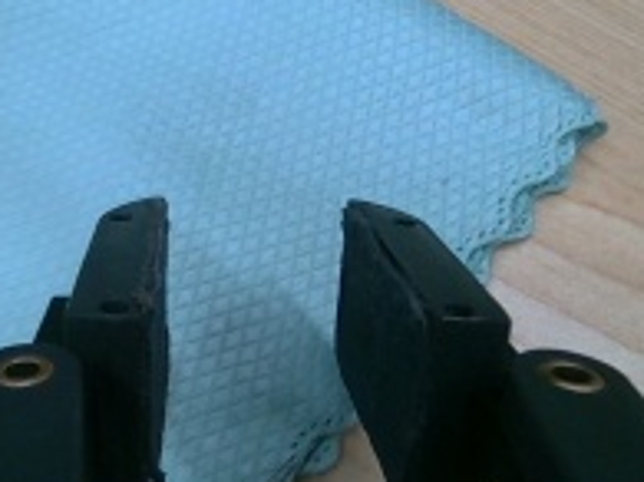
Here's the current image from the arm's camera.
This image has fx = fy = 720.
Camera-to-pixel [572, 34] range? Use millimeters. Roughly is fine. 161
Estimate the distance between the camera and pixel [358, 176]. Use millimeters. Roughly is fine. 135
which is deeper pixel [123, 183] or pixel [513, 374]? pixel [123, 183]
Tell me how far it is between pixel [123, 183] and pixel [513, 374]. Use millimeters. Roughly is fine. 77
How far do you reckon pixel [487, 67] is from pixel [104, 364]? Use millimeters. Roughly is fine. 103
